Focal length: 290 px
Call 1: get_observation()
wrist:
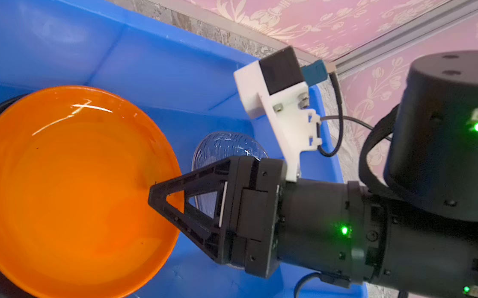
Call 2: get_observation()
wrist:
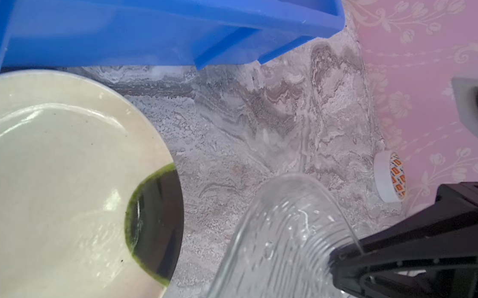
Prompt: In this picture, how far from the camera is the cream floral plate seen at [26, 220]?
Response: 5.4 in

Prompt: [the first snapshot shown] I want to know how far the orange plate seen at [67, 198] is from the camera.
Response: 7.3 in

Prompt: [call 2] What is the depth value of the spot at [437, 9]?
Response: 24.1 in

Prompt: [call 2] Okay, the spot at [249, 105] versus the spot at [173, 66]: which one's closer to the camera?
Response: the spot at [173, 66]

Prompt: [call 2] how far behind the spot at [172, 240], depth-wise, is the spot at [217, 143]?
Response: 3.1 in

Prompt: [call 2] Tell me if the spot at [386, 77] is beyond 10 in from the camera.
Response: yes

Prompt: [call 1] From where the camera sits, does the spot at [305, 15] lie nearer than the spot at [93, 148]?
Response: no

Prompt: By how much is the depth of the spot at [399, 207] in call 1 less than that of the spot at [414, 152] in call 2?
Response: 19.6 in

